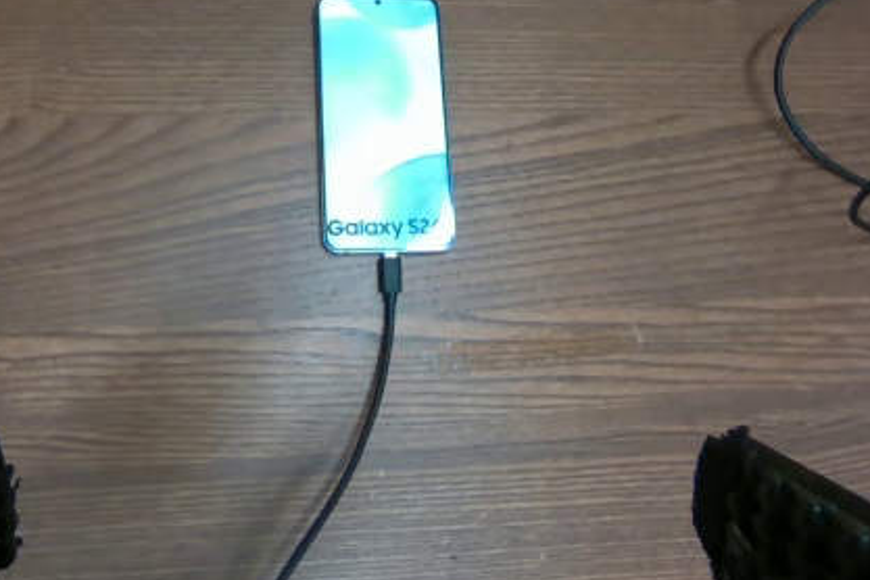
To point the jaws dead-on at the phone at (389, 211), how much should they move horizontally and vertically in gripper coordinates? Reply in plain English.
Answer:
The in-plane displacement from the gripper axis to the phone at (389, 211) amounts to 2.7 cm right and 8.6 cm down.
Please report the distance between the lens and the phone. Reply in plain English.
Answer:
The phone is at a depth of 38.6 cm.
